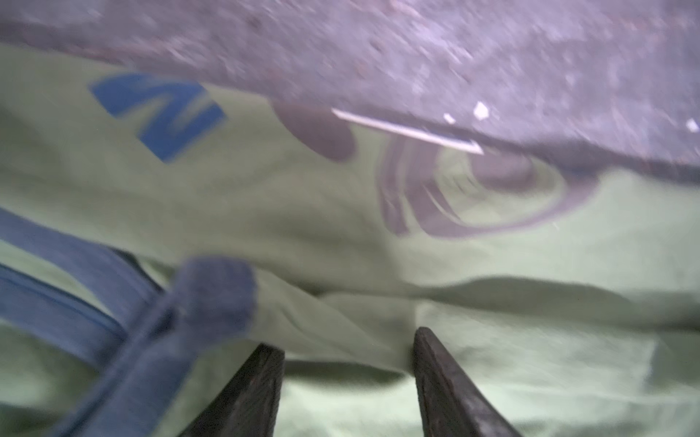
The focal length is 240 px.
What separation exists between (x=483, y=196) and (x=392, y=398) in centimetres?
8.8

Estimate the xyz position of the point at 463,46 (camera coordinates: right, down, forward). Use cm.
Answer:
(5.0, -6.7, 10.7)

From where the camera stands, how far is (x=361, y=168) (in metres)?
0.100

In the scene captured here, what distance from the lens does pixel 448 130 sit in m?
0.111

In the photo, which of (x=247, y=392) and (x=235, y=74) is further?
(x=235, y=74)

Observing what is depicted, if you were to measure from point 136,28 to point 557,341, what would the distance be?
206 mm

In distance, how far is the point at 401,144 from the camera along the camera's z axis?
104mm

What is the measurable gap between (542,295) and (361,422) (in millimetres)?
97

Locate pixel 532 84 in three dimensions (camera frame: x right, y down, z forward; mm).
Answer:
(87, -56, 116)

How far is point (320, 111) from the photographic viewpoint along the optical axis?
9.9 centimetres

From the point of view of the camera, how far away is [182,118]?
3.30 inches

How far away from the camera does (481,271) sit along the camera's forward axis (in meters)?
0.108

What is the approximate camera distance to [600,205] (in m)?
0.114

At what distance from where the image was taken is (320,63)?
9.7 centimetres

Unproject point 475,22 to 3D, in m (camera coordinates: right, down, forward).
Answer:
(0.055, -0.076, 0.107)

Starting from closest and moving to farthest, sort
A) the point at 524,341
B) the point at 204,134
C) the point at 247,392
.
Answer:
1. the point at 247,392
2. the point at 204,134
3. the point at 524,341

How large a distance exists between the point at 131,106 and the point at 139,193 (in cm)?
2.7

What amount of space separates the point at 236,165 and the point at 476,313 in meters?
0.114

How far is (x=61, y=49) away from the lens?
0.082m

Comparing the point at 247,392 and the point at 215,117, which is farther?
the point at 215,117

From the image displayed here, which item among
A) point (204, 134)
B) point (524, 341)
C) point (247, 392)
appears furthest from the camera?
point (524, 341)

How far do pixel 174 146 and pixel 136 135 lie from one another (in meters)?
0.011
